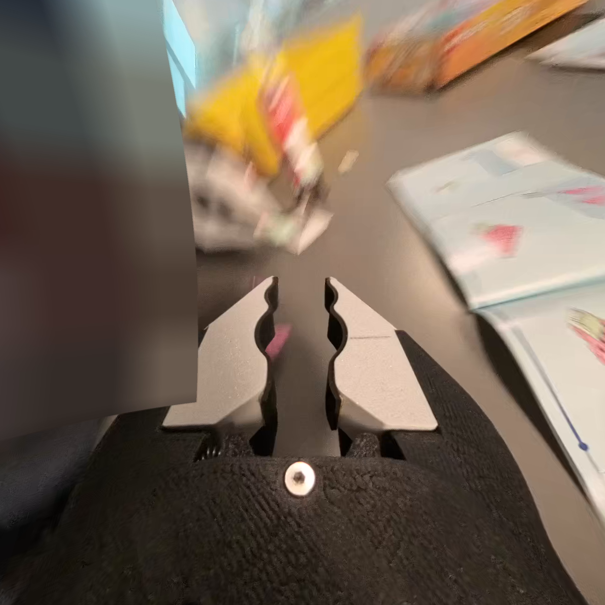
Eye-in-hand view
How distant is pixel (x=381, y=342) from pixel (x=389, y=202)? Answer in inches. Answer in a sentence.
The distance from pixel (x=389, y=202) to pixel (x=381, y=342) is 8.9 in.
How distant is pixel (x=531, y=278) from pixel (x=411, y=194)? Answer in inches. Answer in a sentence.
The distance from pixel (x=411, y=194) to pixel (x=531, y=278) is 5.6 in.
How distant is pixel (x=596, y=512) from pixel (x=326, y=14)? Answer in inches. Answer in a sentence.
The distance from pixel (x=326, y=14) to pixel (x=596, y=512) is 110.8 in.
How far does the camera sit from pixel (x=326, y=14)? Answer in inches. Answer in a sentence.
The camera sees pixel (x=326, y=14) at a depth of 73.3 in.
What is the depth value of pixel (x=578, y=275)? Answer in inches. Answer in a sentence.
The camera sees pixel (x=578, y=275) at a depth of 6.2 in.
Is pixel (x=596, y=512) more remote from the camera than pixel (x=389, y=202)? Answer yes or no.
No
